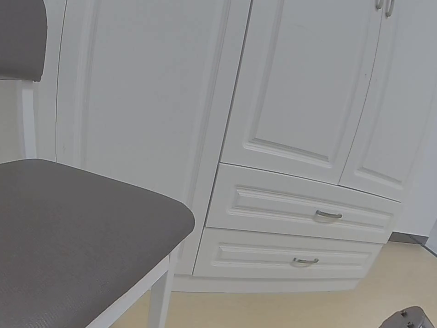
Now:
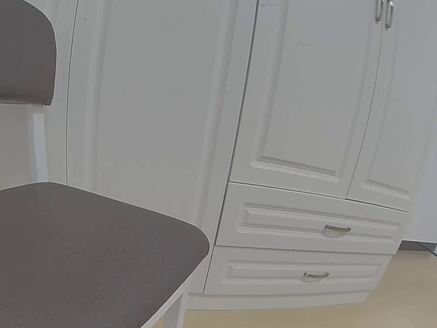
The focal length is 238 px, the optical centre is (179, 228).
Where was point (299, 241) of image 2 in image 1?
[289, 226]
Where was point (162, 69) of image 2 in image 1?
[155, 47]
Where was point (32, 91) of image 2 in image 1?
[22, 67]
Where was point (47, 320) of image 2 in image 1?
[24, 288]
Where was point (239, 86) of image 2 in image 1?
[233, 67]
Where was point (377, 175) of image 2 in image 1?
[371, 163]
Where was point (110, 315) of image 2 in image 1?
[87, 284]
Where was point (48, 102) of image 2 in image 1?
[37, 78]
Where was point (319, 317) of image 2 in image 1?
[307, 302]
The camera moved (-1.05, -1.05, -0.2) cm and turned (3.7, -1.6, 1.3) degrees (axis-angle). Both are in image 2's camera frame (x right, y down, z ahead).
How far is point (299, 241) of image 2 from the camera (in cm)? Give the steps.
In image 1: (289, 226)
Lens distortion: too large to triangulate
Estimated depth ≈ 68.7 cm
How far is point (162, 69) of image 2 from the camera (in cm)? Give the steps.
In image 1: (155, 47)
Lens distortion: too large to triangulate
Estimated depth ≈ 46.4 cm
